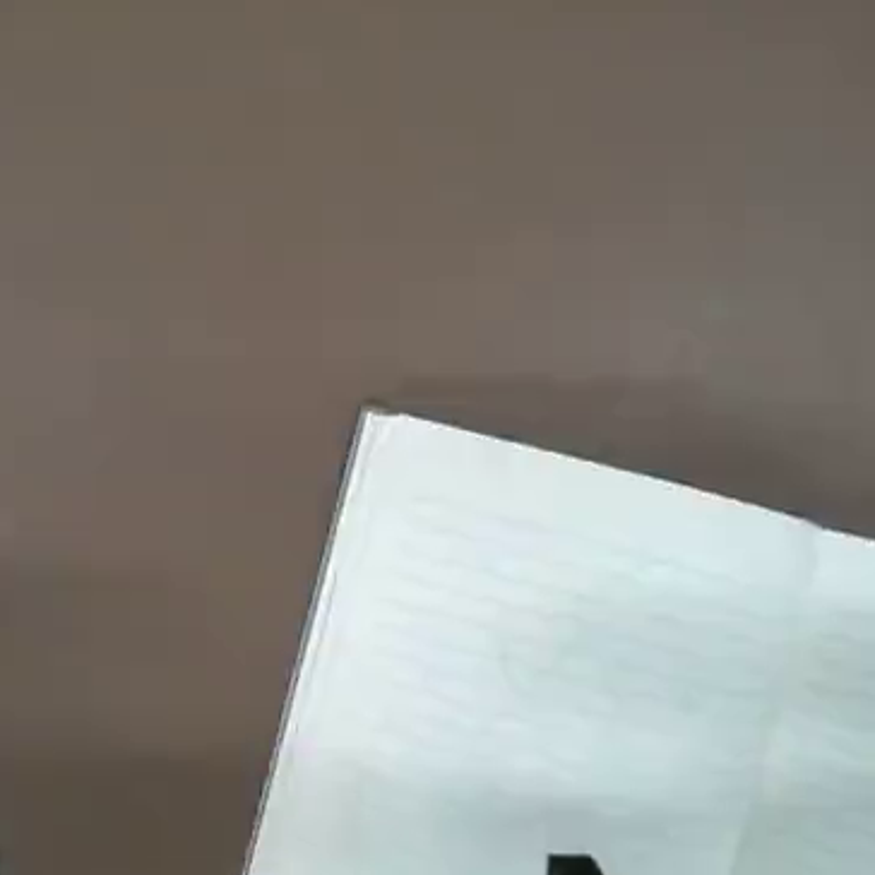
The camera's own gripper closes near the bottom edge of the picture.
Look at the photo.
Input: How much left-right adjustment before the fingers are lined up with the page near x=549, y=652?
Output: 0.073 m to the right
Input: The notebook near x=811, y=736, left or right of the fingertips, and how much?
Output: 0.151 m to the right
Input: Give me the range from the camera to the notebook near x=811, y=736.
Output: 0.278 m
